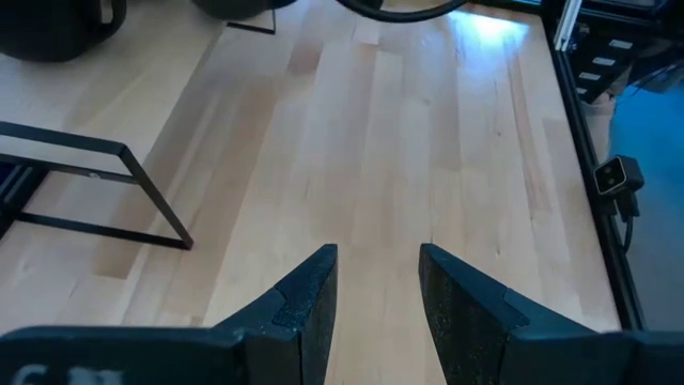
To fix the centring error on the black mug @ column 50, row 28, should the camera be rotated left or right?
left
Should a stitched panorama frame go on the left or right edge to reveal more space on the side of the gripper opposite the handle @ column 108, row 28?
right
